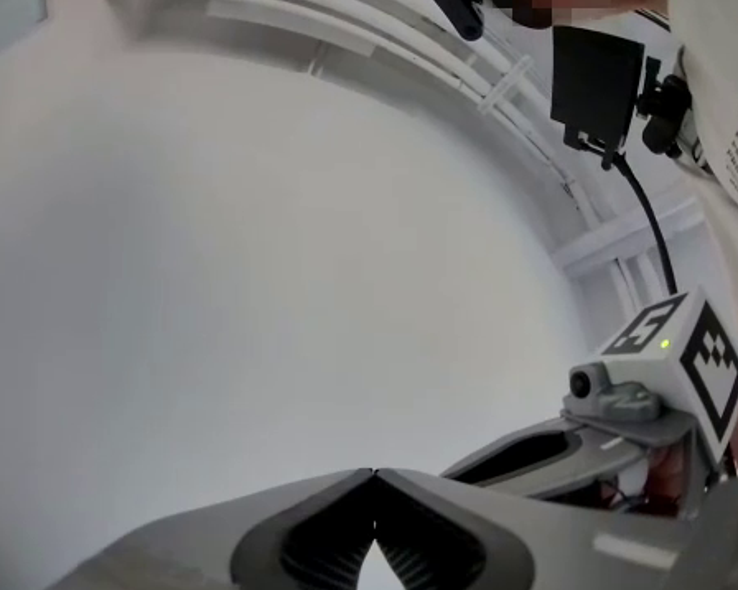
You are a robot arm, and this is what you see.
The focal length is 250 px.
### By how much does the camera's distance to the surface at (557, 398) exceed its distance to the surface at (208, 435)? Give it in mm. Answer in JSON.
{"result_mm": 494}

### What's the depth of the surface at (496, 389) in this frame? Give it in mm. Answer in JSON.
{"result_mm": 676}

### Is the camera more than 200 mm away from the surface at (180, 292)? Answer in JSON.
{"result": true}

